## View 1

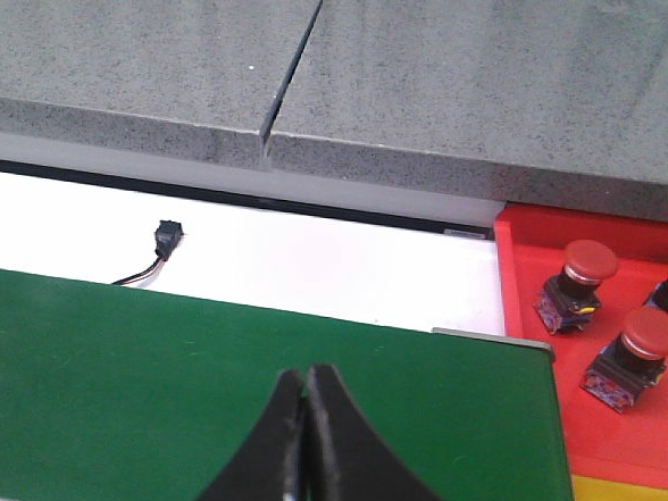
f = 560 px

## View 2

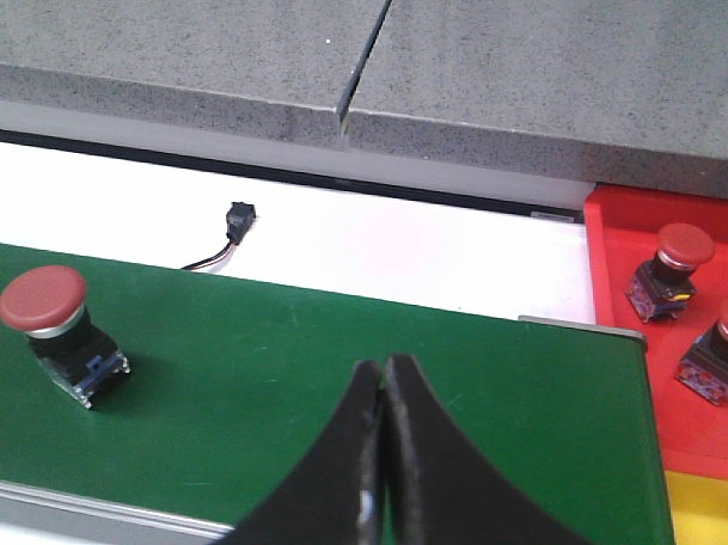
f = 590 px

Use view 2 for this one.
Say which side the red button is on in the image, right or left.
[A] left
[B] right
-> [A] left
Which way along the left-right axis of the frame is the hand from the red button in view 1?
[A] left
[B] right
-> [A] left
